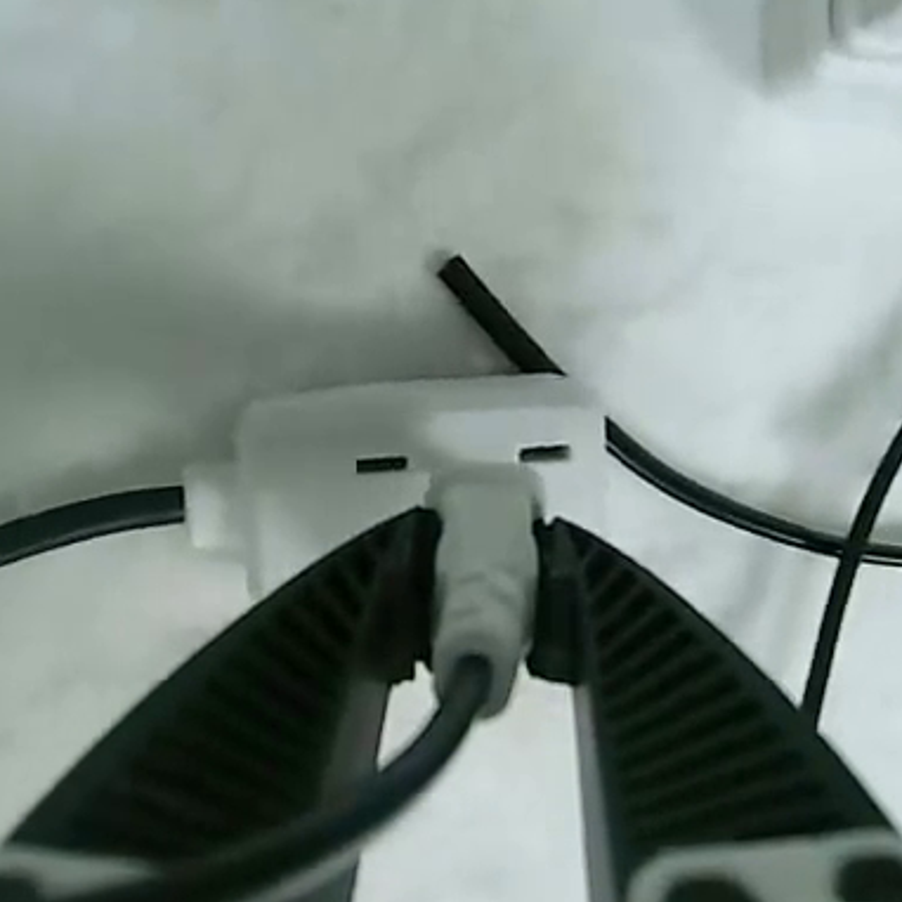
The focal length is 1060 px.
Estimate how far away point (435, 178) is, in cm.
16.0
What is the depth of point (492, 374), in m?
0.166
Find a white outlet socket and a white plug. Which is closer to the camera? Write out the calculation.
White outlet socket: at (371, 442), depth ≈ 15.2 cm
White plug: at (480, 600), depth ≈ 12.1 cm
Depths: 12.1 < 15.2
Closer: white plug
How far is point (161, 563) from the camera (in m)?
0.149
